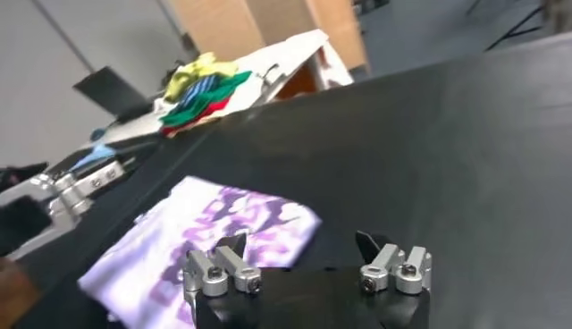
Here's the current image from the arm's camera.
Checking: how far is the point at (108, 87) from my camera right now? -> The camera is 1.282m from the point at (108, 87).
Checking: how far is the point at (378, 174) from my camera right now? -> The camera is 0.328m from the point at (378, 174).
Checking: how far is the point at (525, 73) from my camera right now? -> The camera is 0.340m from the point at (525, 73).
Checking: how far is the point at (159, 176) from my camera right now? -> The camera is 0.648m from the point at (159, 176).
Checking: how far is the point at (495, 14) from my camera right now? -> The camera is 2.348m from the point at (495, 14).
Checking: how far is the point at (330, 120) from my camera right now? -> The camera is 0.479m from the point at (330, 120).
